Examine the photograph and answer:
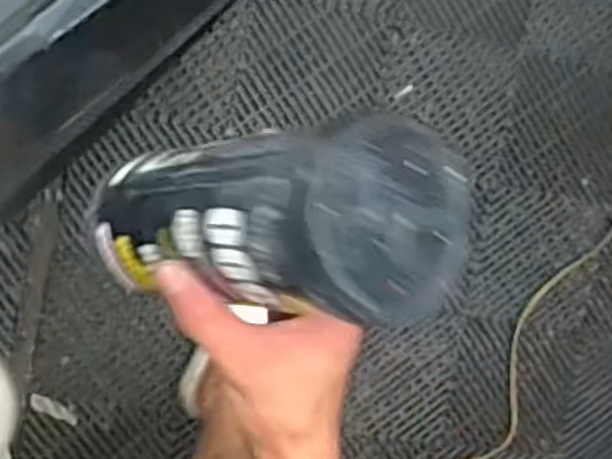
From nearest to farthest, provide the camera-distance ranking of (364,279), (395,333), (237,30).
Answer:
(364,279), (237,30), (395,333)

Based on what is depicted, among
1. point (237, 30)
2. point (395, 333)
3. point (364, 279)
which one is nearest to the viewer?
point (364, 279)

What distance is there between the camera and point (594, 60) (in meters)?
1.26

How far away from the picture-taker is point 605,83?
1267 millimetres

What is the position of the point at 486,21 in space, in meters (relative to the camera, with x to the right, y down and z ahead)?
(0.261, -0.300, 1.218)

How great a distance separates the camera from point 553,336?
4.323 feet

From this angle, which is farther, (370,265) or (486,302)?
(486,302)

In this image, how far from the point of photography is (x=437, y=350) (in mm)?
1287

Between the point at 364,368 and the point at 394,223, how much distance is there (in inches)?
38.55

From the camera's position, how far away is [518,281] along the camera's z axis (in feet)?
4.24

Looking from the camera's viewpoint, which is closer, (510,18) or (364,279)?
(364,279)

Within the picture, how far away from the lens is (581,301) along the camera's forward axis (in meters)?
1.32

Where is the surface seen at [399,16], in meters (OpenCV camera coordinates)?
(0.132, -0.301, 1.190)

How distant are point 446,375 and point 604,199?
1.197ft

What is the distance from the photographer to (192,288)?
390 mm

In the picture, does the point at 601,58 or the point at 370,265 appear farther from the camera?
the point at 601,58

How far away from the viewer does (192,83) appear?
3.783 ft

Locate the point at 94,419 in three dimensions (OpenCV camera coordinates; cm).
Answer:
(-29.6, 26.5, 117.7)

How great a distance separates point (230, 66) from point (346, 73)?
165 mm

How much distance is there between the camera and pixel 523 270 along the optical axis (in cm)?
129.1

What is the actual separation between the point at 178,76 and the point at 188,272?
803mm

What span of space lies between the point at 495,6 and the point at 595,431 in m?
0.69

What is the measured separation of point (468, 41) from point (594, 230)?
0.36 m
